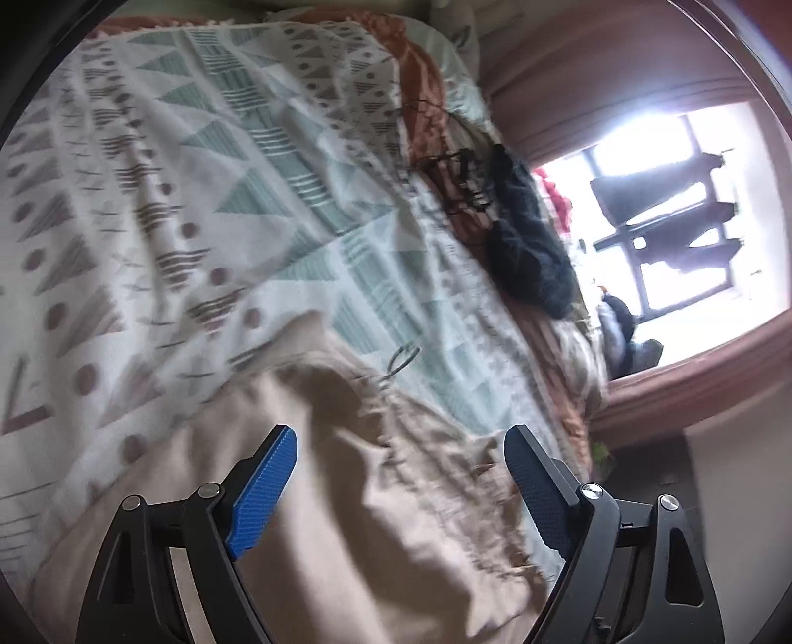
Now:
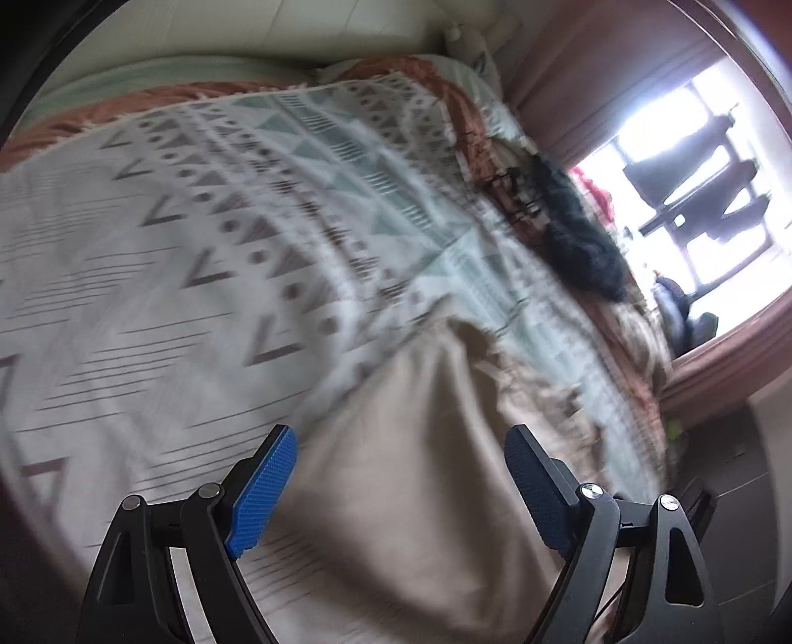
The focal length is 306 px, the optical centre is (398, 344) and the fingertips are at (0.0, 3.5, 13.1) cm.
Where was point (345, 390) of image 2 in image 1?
[101, 487]
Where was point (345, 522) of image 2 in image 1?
out of view
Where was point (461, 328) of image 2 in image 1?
[313, 377]
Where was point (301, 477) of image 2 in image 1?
out of view
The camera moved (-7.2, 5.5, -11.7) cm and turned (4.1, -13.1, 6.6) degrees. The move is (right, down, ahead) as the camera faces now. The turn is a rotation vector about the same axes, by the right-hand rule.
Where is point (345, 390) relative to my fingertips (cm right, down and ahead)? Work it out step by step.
In image 1: (101, 487)
Lens distortion: too large to triangulate
Depth by eye ≈ 22.0 cm
Right of the camera = (x − centre x) × depth / focal length = (345 − 398) × 22.0 / 306 = -3.8 cm
Down from the camera = (y − centre y) × depth / focal length = (390 − 344) × 22.0 / 306 = 3.3 cm
From the fingertips = (right, down, depth) − fingertips = (-3.8, 3.3, 22.0) − (0.0, 3.5, 13.1) = (-3.8, -0.2, 8.9) cm
Would closing now pinch that exact spot? no
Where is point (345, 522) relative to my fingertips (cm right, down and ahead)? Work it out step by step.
In image 1: out of view, so can't triangulate
Depth by eye ≈ 17.0 cm
Right of the camera ≈ -3.4 cm
Down from the camera ≈ 11.4 cm
From the fingertips = (right, down, depth) − fingertips = (-3.4, 11.4, 17.0) − (0.0, 3.5, 13.1) = (-3.4, 7.9, 3.9) cm
Would closing now pinch that exact spot? no
